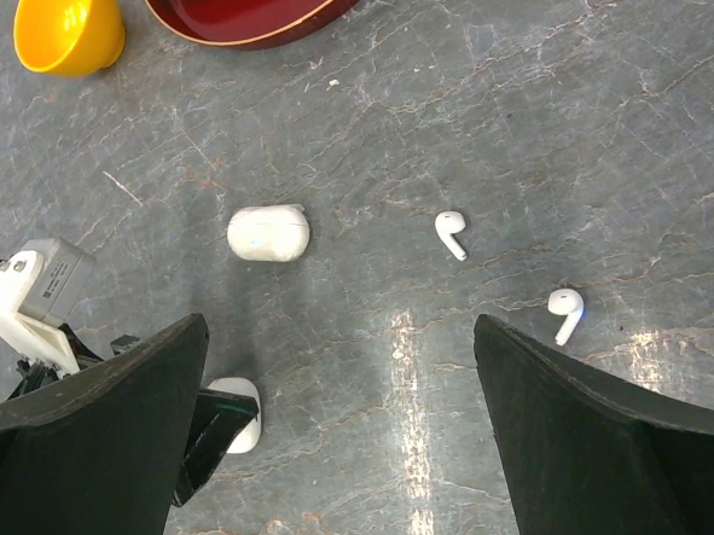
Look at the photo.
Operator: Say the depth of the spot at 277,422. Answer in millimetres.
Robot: 346 millimetres
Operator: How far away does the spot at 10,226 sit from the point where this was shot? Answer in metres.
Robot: 0.511 metres
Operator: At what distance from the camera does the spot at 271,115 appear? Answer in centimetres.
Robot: 37.2 centimetres
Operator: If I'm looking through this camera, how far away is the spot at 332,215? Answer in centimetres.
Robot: 34.1 centimetres
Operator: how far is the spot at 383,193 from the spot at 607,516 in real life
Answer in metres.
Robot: 0.266 metres
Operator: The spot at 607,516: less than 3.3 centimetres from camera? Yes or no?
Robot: no
